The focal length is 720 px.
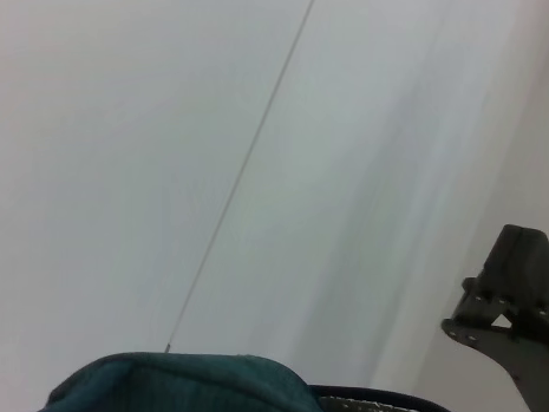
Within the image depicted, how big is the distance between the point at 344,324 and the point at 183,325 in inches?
15.58

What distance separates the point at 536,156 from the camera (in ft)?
5.084

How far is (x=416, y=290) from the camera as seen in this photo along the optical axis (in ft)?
4.216

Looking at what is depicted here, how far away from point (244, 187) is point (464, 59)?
54.8 cm

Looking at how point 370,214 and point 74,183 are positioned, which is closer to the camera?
point 74,183

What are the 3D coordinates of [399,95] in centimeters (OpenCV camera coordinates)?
(16.2, -14.4, 95.1)

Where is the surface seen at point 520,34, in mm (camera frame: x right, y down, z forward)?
(435, -303, 1318)

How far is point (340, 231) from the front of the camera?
0.936 m

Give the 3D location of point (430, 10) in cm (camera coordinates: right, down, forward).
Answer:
(19.9, -25.1, 94.6)

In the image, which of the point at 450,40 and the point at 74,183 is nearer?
the point at 74,183

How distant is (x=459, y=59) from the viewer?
1093 millimetres

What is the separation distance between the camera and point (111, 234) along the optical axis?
57.3 centimetres

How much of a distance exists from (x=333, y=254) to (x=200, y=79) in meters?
0.399

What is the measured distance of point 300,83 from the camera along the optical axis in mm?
738

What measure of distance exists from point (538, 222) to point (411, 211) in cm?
50.9

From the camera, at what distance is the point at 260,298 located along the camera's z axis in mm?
813

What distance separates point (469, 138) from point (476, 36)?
20.4 cm

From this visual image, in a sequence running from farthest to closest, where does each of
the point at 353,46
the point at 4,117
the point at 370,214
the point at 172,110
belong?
the point at 370,214 > the point at 353,46 > the point at 172,110 > the point at 4,117

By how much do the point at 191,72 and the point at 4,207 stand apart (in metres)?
0.197

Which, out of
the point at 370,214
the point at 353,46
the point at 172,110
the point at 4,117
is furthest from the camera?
the point at 370,214

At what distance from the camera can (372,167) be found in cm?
95.2

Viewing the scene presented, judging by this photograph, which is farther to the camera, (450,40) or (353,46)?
(450,40)

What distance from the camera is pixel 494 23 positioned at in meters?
1.171
